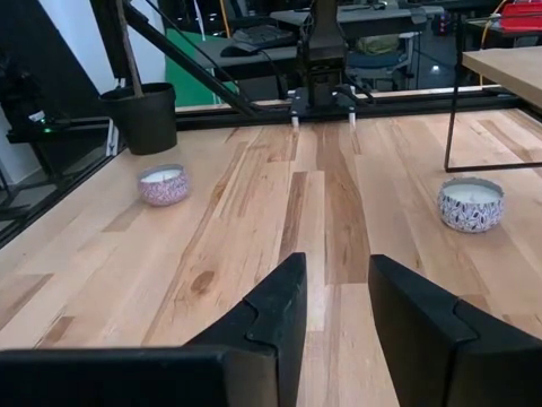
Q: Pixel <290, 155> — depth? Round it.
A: About 57 centimetres
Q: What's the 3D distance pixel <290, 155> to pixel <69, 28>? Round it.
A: About 320 centimetres
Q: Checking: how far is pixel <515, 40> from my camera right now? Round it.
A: About 191 centimetres
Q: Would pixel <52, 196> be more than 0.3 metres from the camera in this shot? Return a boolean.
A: True
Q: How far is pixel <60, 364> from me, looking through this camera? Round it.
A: About 4 centimetres
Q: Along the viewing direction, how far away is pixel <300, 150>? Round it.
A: About 58 centimetres
